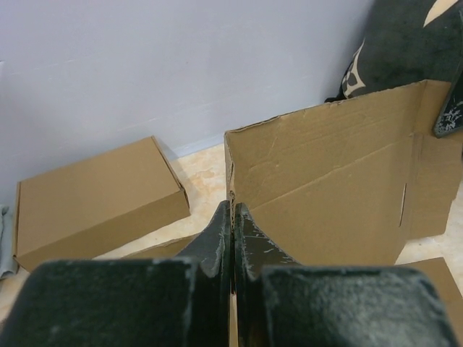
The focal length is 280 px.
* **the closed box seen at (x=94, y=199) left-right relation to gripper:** left
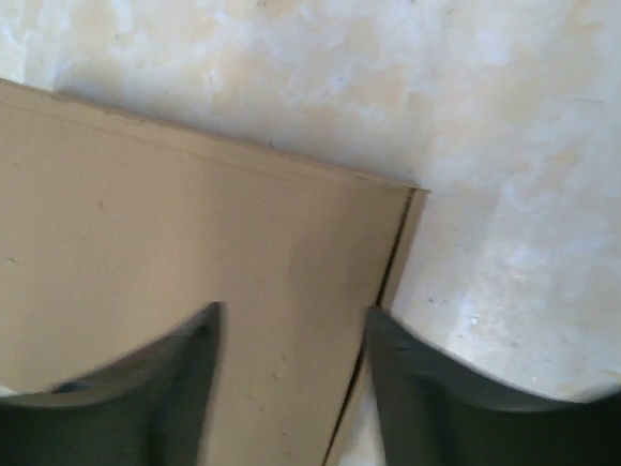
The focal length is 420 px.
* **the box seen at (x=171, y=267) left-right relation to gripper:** left
